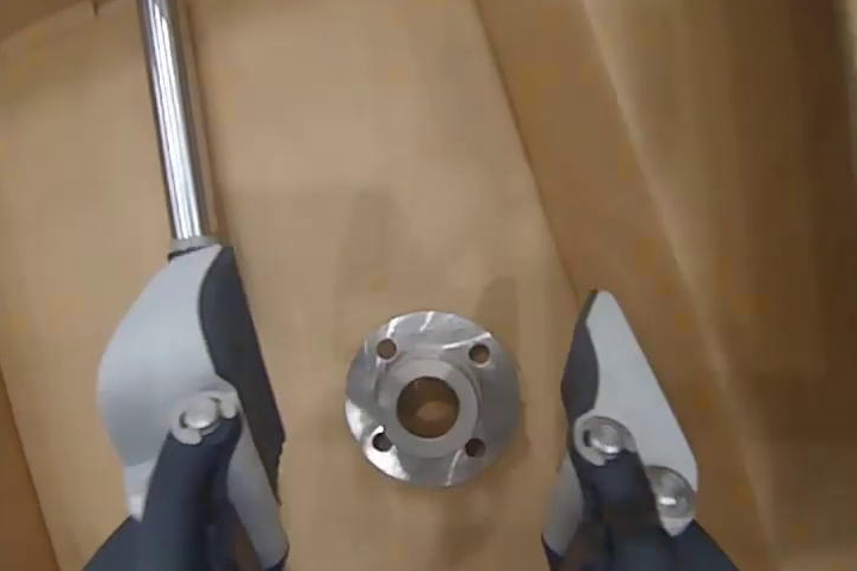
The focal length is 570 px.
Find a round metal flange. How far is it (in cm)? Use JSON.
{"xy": [434, 416], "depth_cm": 18.4}
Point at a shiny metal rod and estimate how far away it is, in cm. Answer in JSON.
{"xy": [171, 111], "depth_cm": 18.0}
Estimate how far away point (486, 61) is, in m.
0.182
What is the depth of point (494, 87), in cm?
18.2
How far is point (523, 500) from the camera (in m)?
0.189
